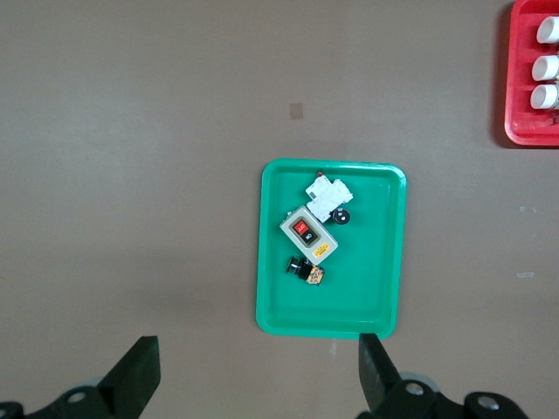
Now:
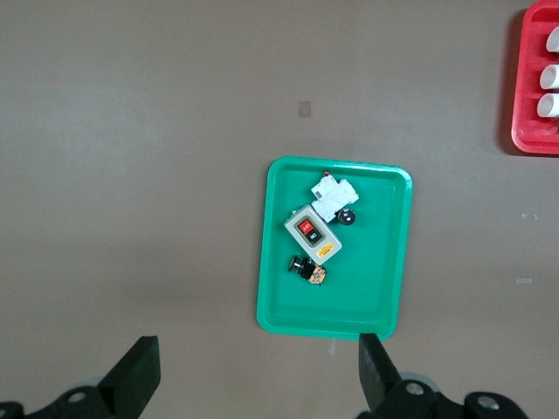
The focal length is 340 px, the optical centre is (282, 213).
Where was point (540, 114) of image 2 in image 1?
[533, 106]
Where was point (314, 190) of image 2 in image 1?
[309, 191]
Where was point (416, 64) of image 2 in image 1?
[405, 61]
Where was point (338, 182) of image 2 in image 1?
[332, 181]
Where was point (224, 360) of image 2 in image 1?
[225, 362]
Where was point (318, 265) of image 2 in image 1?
[315, 265]
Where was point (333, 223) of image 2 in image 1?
[328, 222]
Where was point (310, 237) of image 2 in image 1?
[306, 238]
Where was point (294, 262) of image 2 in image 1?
[291, 263]
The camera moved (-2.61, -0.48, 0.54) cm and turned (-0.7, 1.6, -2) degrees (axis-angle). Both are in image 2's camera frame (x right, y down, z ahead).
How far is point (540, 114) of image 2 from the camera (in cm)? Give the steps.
Match in image 1: (533, 106)
Lens distortion: small
With the camera's turn undone = (533, 106) rotated by (0.7, -1.6, 2) degrees = (523, 112)
Parallax in x = 523 - 540 = -17 px
Pixels from centre = 523 - 282 = 241 px
Depth = (focal length × move right - pixels from centre × move ahead) / parallax = (340 × (-2.61) - 241 × 0.54) / (-17) = (-887.4 - 130.14) / (-17) = -1017.54 / (-17) = 59.9 cm
